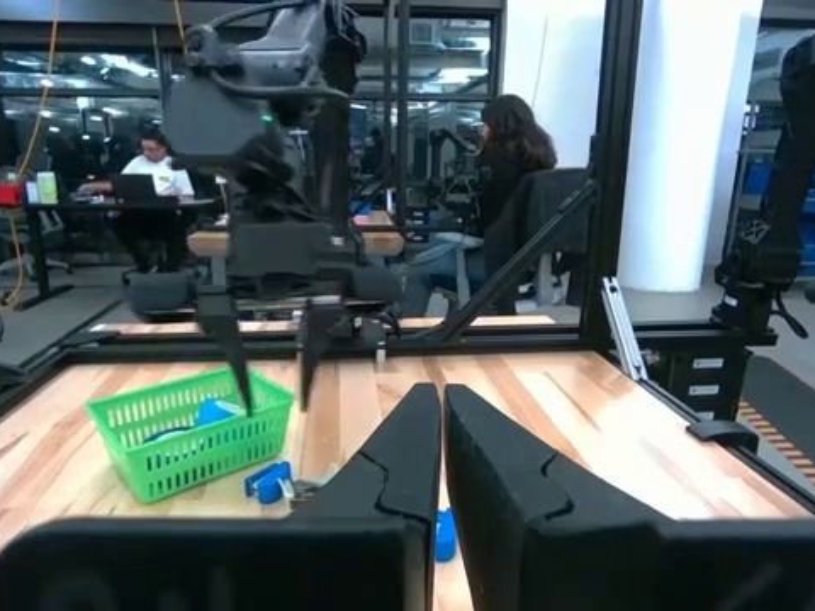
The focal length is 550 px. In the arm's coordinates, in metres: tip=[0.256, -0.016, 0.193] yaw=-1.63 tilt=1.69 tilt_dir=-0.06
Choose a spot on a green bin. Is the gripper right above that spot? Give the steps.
Green bin: pixel (163, 465)
Going straight down, the gripper lands: below the image
Error right in the image ≈ -0.191 m
Error up in the image ≈ 0.286 m
Image right, in the arm's axes = (cos(yaw), sin(yaw)) = (cos(-1.63), sin(-1.63)) = (-0.059, -0.998)
Image up, in the arm's axes = (-sin(yaw), cos(yaw)) = (0.998, -0.059)
Move = error right × image right + error up × image up = -0.191 × (-0.059, -0.998) + 0.286 × (0.998, -0.059) = (0.297, 0.174) m
Target = tip + move = (0.256, -0.016) + (0.297, 0.174) = (0.553, 0.158) m
Length of the move = √(0.297² + 0.174²) = 0.344 m
Lined up (within 0.02 m)? 0.344 ≥ 0.02, so no
